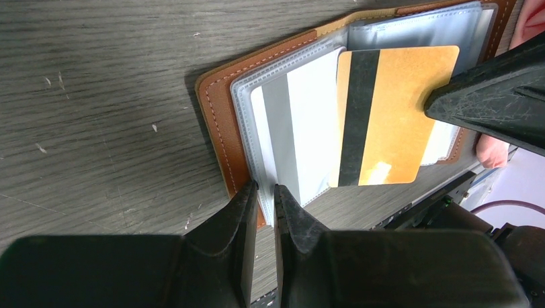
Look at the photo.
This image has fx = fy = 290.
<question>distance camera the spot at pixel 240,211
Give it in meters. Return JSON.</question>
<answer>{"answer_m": 0.101}</answer>
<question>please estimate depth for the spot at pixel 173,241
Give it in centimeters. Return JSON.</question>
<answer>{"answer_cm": 3.4}</answer>
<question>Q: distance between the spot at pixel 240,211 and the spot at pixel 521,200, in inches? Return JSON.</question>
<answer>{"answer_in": 27.1}</answer>
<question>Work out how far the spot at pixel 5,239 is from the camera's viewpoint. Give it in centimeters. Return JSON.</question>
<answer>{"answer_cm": 9.6}</answer>
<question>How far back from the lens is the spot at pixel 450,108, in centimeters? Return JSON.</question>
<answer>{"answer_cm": 13.9}</answer>
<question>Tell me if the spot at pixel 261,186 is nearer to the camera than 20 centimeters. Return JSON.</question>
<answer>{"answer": true}</answer>
